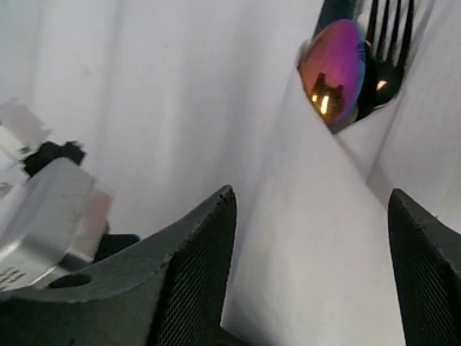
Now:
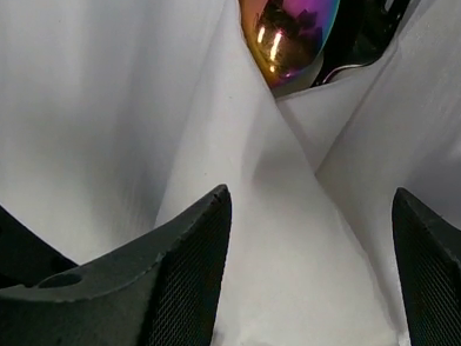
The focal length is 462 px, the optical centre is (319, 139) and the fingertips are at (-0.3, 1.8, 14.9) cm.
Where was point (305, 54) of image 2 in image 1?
[345, 106]
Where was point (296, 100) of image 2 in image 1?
[345, 131]
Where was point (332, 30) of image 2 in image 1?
[361, 89]
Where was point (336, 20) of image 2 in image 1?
[363, 84]
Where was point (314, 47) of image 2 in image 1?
[351, 101]
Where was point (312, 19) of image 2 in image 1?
[346, 89]
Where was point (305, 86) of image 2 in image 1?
[349, 123]
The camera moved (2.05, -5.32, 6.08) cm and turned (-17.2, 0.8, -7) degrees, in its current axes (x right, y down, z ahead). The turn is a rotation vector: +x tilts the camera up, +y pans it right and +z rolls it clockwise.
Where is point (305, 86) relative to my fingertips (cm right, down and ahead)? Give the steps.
Same point in image 1: (349, 123)
Lens distortion: small
With the camera's turn undone = (349, 123) rotated by (17.2, -0.8, 7) degrees = (355, -18)
Shift in y = -18 - 86 = -104 px
Pixels from centre = -18 - 139 = -157 px
Depth = (focal length × move down - pixels from centre × move ahead) / shift = (462 × (-5.32) - (-157) × 6.08) / (-104) = (-2457.84 - (-954.56)) / (-104) = -1503.28 / (-104) = 14.5 cm
Right of the camera = (x - centre x) × depth / focal length = (305 - 319) × 14.5 / 462 = -0.4 cm
Down from the camera = (y - centre y) × depth / focal length = (86 - 139) × 14.5 / 462 = -1.7 cm
From the fingertips = (right, down, depth) - fingertips = (-0.4, -1.7, 14.5) - (-0.3, 1.8, 14.9) = (-0.1, -3.5, -0.4) cm
Would the fingertips close on that exact spot? no
